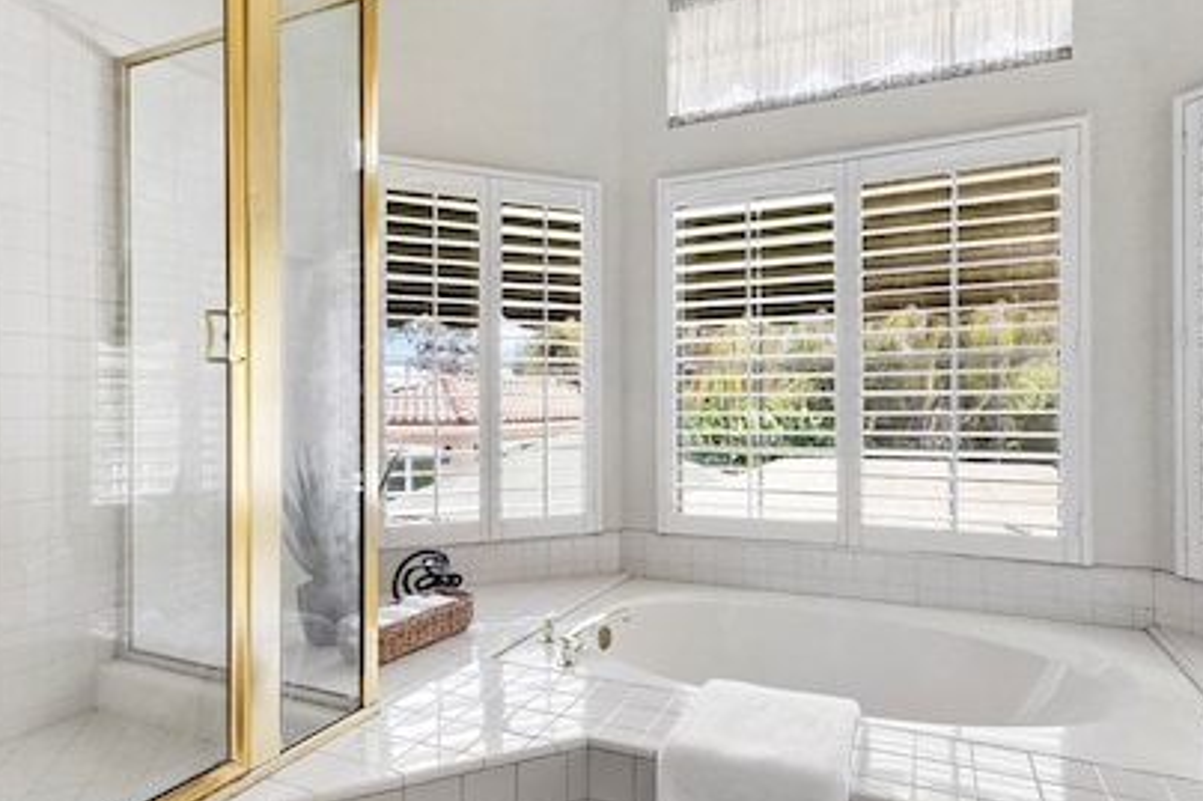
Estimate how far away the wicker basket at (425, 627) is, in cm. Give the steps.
Edges: (376, 639), (473, 599)
Real size: about 30.4 cm
Size in pixels = sqrt((473 - 376)^2 + (639 - 599)^2) = 105 px
Focal length: about 800 px
Depth = focal length * real size / size in pixels = 800 * 30.4 / 105 = 231.6 cm
